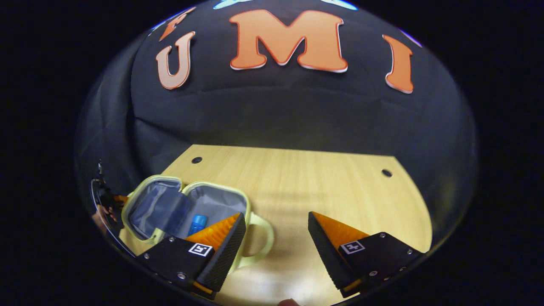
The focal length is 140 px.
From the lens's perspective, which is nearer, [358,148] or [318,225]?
[318,225]

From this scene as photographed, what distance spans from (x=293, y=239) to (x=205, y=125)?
569 millimetres

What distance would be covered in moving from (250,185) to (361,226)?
0.373 meters

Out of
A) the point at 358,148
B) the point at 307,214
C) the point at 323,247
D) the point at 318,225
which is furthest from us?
the point at 358,148

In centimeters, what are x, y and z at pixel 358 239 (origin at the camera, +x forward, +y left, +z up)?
(7.3, -6.6, -7.4)

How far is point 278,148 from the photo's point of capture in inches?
22.97

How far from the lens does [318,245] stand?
0.095m

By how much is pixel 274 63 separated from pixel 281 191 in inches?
17.41

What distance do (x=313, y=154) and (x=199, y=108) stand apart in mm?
521

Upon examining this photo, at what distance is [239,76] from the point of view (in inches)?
13.92

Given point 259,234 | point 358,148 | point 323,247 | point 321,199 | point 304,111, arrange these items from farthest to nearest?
1. point 358,148
2. point 304,111
3. point 321,199
4. point 259,234
5. point 323,247

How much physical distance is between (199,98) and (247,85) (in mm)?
202

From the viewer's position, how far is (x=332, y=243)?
0.077 meters

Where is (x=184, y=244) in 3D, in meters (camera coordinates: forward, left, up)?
(0.062, 0.065, -0.071)

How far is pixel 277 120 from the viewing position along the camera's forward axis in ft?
1.546

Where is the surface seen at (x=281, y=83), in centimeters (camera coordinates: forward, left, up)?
(35.9, -2.2, 25.3)

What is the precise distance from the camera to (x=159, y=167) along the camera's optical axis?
54.8cm

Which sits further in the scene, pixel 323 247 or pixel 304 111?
pixel 304 111

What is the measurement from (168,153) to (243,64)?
0.712 m

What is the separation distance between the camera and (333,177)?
449 mm

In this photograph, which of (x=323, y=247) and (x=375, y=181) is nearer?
(x=323, y=247)

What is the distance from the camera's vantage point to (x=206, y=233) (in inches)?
3.67

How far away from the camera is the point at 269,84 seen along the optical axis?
14.49 inches
